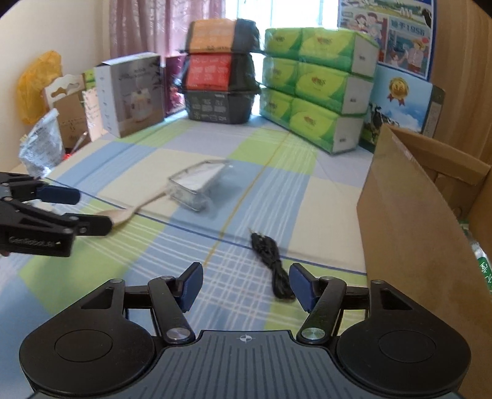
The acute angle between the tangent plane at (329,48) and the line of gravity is 2 deg.
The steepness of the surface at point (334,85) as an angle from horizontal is 88 deg.
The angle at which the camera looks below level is 38 deg.
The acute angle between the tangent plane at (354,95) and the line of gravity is 0 deg.
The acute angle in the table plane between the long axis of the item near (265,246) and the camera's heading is 21 deg.
